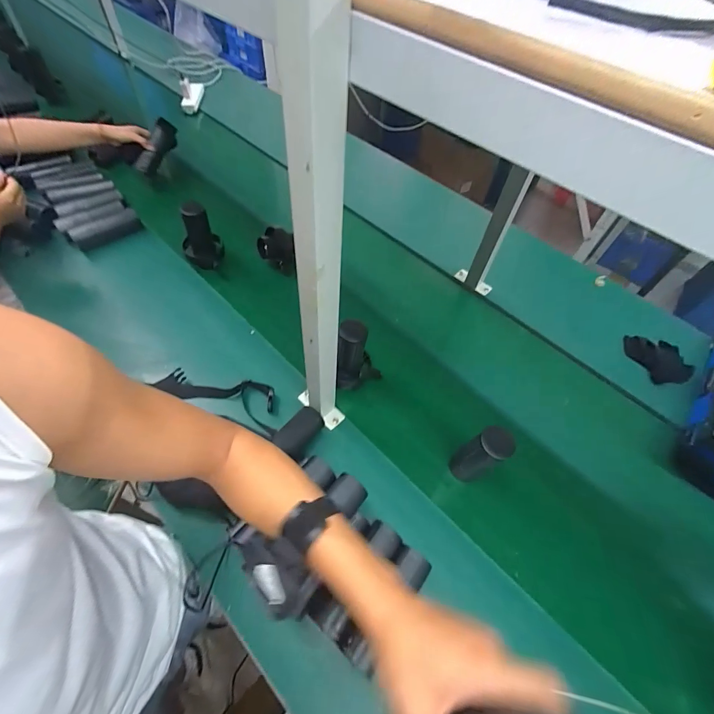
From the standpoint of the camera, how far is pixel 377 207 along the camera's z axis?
4.611 ft

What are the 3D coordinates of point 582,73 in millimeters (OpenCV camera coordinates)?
(114, -143, 181)

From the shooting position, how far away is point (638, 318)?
0.896 metres

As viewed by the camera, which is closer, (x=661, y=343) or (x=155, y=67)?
(x=661, y=343)

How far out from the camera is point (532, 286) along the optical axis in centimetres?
98.1

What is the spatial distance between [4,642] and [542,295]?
1.087m

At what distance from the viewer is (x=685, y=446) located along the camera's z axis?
712mm

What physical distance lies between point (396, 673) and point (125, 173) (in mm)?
1391

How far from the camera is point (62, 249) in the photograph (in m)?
0.918

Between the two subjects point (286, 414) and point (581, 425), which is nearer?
point (286, 414)

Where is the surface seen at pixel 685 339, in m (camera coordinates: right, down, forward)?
(0.797, -0.043, 0.870)

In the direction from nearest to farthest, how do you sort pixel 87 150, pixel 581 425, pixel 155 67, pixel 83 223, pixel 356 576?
pixel 356 576, pixel 581 425, pixel 83 223, pixel 87 150, pixel 155 67

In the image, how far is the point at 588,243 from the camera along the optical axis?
1.506 meters

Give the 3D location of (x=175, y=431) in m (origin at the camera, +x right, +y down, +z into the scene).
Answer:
(-0.155, 0.063, 0.306)

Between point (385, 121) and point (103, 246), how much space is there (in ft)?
4.864

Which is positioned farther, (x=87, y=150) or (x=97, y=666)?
(x=87, y=150)

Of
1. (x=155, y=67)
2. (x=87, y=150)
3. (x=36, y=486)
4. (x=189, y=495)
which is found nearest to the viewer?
(x=36, y=486)

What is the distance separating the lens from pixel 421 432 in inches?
28.69

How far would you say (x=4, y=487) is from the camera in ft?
0.631

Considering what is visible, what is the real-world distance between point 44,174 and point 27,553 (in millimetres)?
1270

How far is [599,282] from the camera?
1008mm

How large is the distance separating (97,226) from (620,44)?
44.21 inches

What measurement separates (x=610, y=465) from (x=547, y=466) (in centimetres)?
19.5
